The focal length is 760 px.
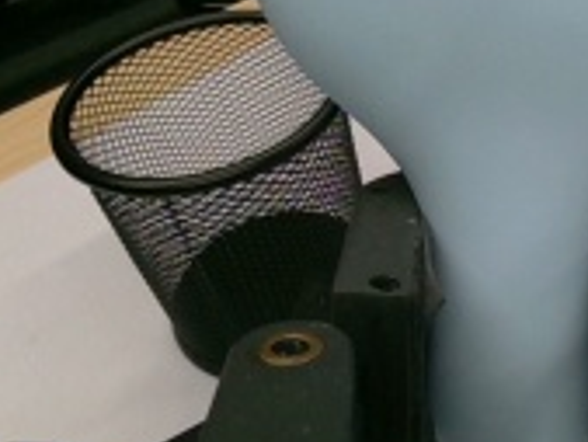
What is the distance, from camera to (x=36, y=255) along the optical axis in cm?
35.7

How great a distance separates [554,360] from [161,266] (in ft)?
0.565

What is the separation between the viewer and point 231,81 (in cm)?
28.3

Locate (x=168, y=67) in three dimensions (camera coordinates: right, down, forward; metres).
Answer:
(-0.041, -0.052, 0.275)

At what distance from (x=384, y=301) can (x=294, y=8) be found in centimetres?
3.5

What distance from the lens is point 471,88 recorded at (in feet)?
0.261

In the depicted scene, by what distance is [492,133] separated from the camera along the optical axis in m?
0.081

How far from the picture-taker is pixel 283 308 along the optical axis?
0.825ft

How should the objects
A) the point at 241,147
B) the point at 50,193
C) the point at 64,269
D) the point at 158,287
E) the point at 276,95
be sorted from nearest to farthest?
the point at 158,287 → the point at 276,95 → the point at 241,147 → the point at 64,269 → the point at 50,193

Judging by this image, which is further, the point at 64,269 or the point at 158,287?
the point at 64,269

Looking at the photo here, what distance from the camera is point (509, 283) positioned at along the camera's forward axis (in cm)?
8.3

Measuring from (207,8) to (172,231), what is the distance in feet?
2.843

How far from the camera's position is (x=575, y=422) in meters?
0.082

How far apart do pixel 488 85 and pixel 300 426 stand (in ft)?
0.131

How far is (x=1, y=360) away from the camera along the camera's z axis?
1.038 ft

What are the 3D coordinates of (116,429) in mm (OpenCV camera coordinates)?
(-59, 72, 278)

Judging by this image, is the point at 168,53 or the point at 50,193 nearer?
the point at 168,53

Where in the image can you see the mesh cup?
(193, 179)
